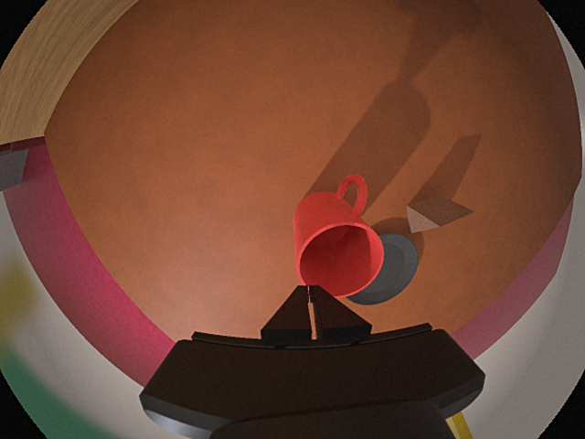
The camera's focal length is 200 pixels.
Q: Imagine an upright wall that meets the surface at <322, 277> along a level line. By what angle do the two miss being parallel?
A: about 0°
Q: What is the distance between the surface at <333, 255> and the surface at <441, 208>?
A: about 18cm
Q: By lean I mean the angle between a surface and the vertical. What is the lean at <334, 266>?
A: about 0°
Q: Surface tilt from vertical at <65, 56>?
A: about 0°
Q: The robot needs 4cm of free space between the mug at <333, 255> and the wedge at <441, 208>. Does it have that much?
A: yes
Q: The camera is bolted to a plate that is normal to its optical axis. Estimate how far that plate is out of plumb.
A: about 69°
